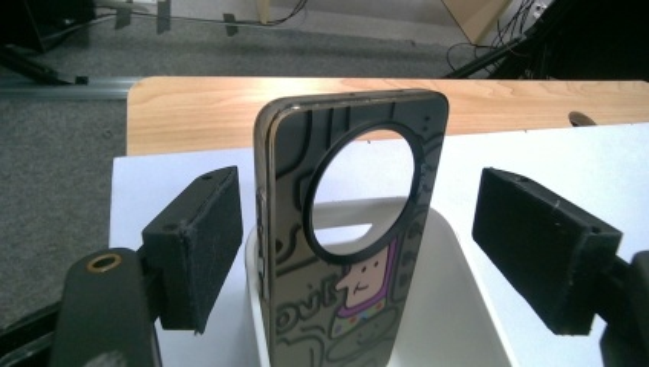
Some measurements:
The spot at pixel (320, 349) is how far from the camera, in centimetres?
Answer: 14.7 cm
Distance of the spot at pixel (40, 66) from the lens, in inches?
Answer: 39.0 in
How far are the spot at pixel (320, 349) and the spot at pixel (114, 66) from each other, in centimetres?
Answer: 133.1 cm
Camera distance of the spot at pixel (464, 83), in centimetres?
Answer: 43.1 cm
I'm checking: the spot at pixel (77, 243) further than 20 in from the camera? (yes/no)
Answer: yes
